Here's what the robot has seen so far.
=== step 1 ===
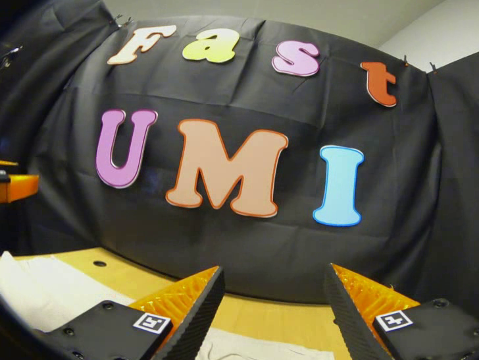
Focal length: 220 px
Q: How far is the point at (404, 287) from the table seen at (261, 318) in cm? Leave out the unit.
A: 57.2
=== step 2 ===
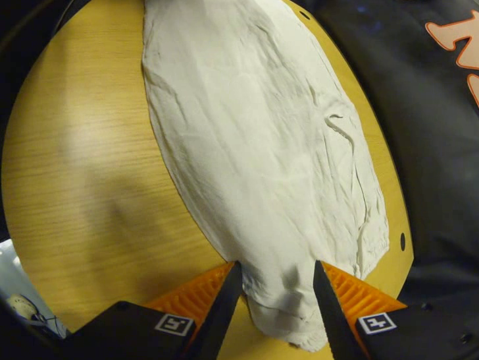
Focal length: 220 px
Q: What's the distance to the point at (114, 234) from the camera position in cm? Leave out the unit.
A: 11.7
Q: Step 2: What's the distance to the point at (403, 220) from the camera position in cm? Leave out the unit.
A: 47.3
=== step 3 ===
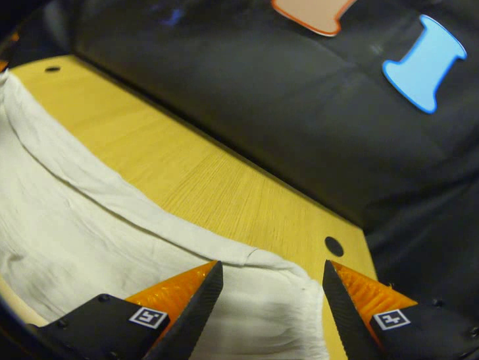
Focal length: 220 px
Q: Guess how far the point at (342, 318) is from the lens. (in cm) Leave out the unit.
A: 8.0
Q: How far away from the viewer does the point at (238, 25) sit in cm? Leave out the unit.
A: 32.1
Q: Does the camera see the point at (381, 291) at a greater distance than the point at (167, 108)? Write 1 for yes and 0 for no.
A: 0
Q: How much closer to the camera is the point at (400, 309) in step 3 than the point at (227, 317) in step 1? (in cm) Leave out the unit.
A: 44.9
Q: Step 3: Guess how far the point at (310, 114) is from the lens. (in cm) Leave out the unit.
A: 38.4
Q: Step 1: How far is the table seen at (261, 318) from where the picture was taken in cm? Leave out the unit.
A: 51.6
